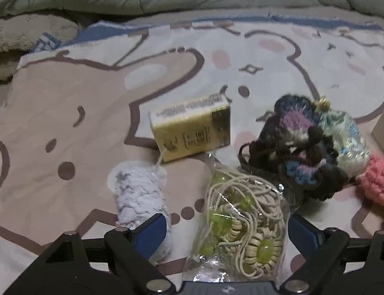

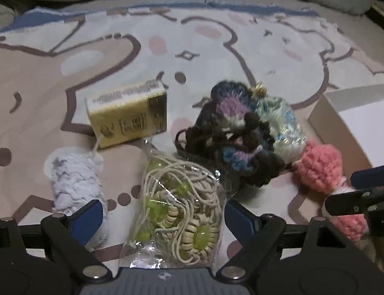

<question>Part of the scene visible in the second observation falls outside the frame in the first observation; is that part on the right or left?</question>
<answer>right</answer>
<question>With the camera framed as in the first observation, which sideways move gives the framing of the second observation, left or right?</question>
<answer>right</answer>
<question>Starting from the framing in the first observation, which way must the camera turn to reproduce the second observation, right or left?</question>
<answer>right</answer>
